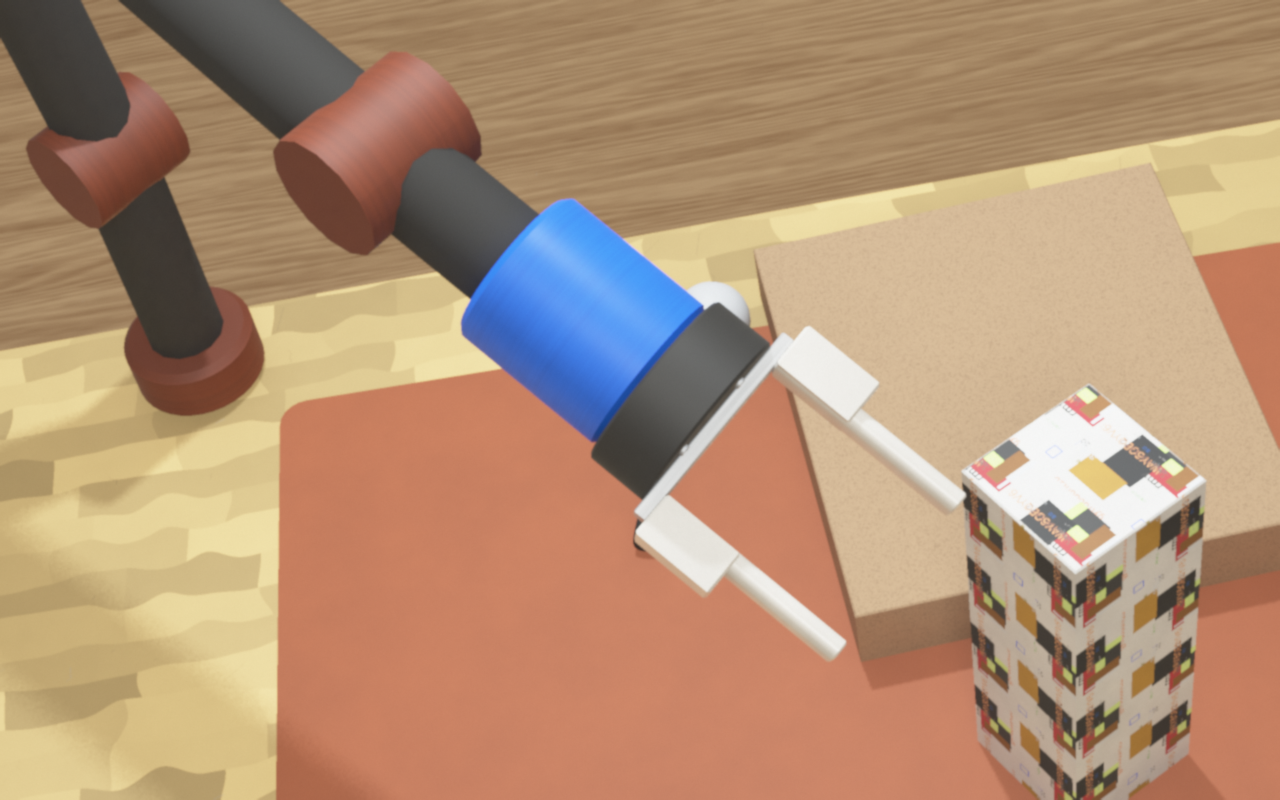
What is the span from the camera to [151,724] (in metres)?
1.214

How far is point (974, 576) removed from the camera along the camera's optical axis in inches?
40.55

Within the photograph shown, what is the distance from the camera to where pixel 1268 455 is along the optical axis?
117.3 cm

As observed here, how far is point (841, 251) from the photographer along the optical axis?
51.20 inches

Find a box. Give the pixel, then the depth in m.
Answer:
(1083, 601), 0.958 m

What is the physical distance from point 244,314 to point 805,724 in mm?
410

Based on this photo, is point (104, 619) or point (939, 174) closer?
point (104, 619)

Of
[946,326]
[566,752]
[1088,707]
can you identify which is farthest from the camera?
[946,326]

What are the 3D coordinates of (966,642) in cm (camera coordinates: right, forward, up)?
(16.1, 117.5, -11.9)

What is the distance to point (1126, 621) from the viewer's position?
0.993m

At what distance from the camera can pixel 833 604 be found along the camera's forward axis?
120.1 cm

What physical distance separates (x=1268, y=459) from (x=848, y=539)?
0.686ft

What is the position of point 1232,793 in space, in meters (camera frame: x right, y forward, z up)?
(0.273, 1.102, -0.181)

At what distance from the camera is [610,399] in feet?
2.988

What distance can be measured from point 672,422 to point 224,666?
0.421 meters

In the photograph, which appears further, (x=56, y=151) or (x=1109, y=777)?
(x=56, y=151)

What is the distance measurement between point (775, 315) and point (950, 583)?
199 millimetres

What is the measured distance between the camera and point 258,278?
89.76 inches
